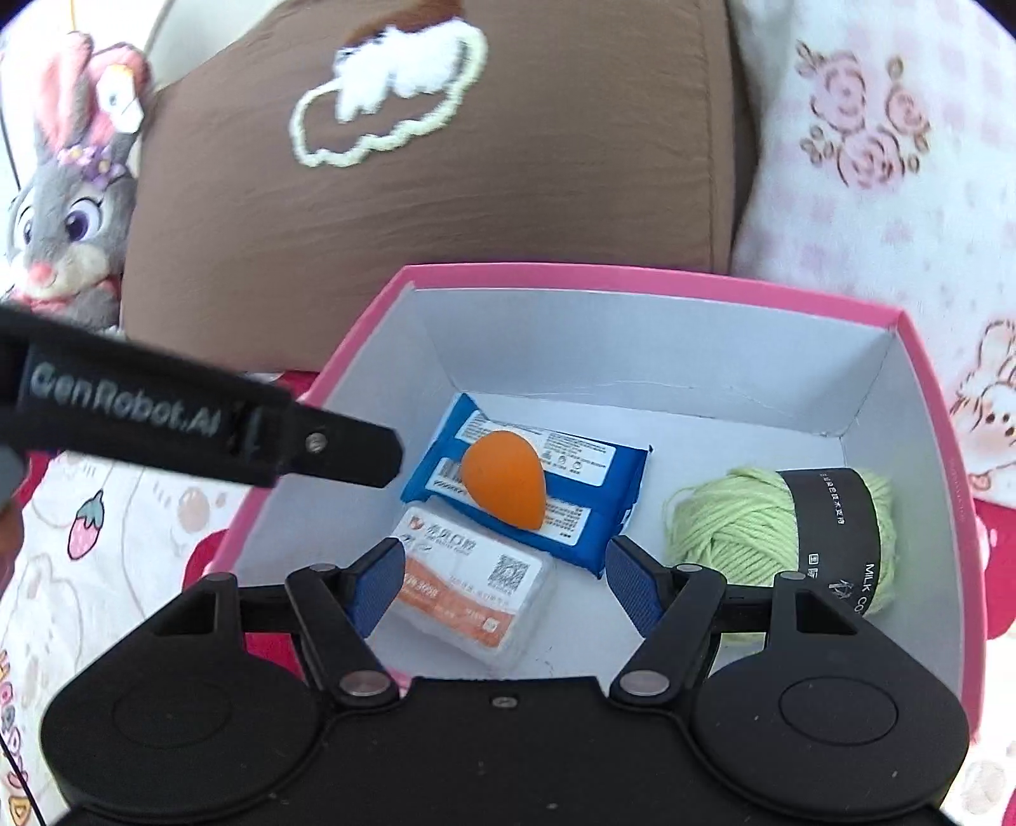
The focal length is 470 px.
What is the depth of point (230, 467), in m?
0.077
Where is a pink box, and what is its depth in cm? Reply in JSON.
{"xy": [635, 283], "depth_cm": 22.7}
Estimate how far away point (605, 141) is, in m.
0.196
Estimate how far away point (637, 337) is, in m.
0.255
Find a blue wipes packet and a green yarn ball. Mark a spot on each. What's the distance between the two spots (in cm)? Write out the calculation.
Blue wipes packet: pixel (610, 490), depth ≈ 25.2 cm
Green yarn ball: pixel (750, 534), depth ≈ 16.5 cm
Difference in the image plane ≈ 4.0 cm
Depth difference = 25.2 − 16.5 = 8.7 cm
Distance = √(difference in the image plane² + depth difference²) = √(4.0² + 8.7²) = 9.6 cm
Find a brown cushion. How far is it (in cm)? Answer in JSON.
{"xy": [445, 178], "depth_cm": 23.0}
